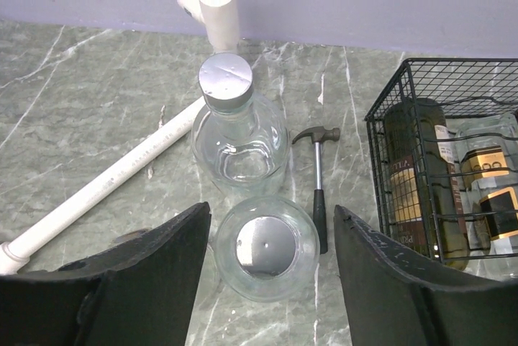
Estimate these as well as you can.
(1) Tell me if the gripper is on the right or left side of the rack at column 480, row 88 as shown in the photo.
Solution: Left
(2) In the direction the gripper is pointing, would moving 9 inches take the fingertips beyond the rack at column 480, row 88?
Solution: No
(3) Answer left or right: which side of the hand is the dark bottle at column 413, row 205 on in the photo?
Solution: Right
